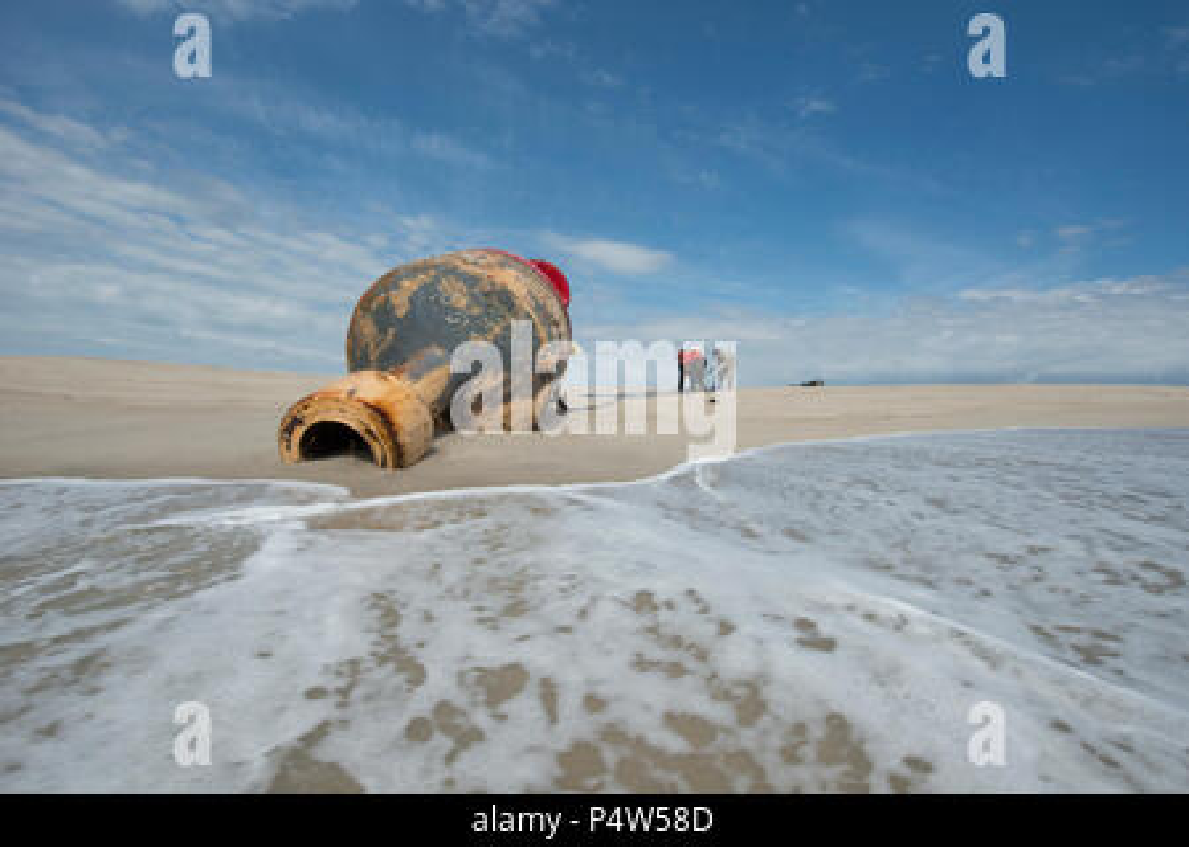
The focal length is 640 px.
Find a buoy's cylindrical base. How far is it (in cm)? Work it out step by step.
Location: (358, 422)
Opposite edges: (279, 430), (432, 416)
Size in the image = √((432 - 279)² + (430 - 416)²) = 154 px
Actual size ≈ 99.7 cm
Depth = focal length × actual size / size in the image = 640 × 99.7 / 154 = 414.3 cm
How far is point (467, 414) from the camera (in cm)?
530.7
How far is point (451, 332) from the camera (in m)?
5.07
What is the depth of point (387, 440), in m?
4.11
